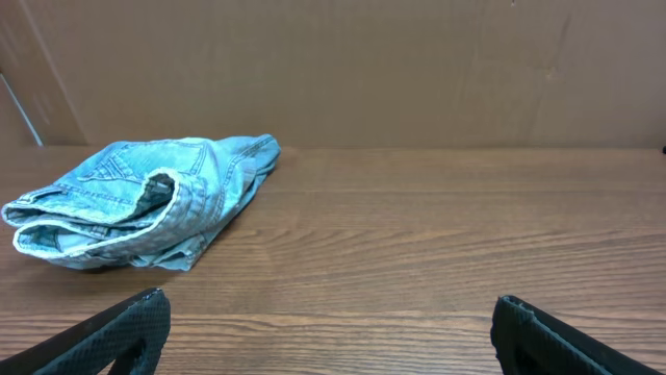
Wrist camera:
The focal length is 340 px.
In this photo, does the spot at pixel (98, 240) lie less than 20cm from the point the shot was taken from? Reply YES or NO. NO
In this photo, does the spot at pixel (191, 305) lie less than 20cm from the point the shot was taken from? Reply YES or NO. NO
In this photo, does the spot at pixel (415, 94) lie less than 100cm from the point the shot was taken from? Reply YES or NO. YES
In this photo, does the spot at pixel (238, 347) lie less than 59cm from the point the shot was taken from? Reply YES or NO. YES
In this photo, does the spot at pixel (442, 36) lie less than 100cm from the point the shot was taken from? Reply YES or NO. YES
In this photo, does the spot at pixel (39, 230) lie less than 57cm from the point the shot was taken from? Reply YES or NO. YES
